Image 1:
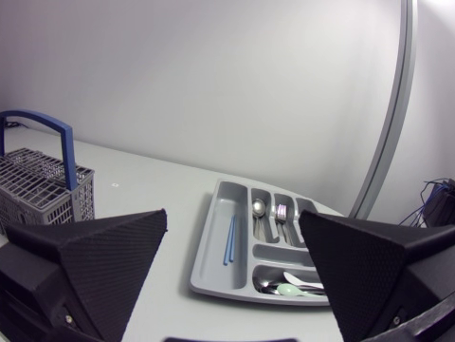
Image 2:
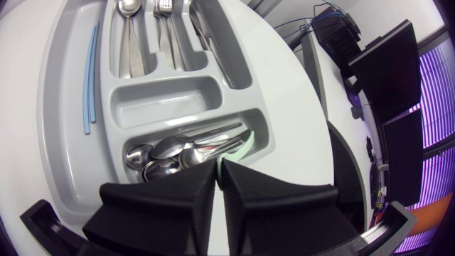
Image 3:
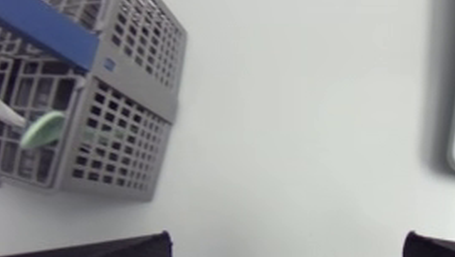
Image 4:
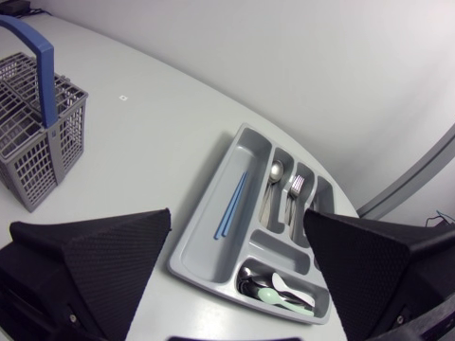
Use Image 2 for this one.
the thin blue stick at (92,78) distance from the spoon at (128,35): 8.7cm.
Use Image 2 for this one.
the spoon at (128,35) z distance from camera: 19.1cm.
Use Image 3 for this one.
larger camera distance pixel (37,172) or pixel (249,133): Pixel (249,133).
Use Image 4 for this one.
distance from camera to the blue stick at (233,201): 39.5cm.
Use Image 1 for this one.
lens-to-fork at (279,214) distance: 56.9cm.
